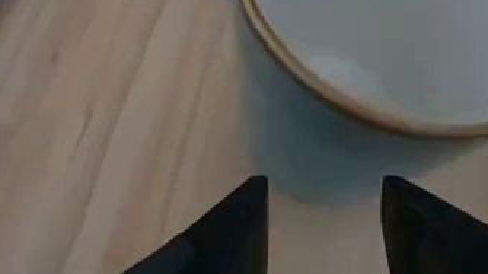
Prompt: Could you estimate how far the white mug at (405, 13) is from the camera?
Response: 4.5in.

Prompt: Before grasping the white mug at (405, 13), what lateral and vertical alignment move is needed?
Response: Move 0.7in right and 1.6in up to align with the white mug at (405, 13).

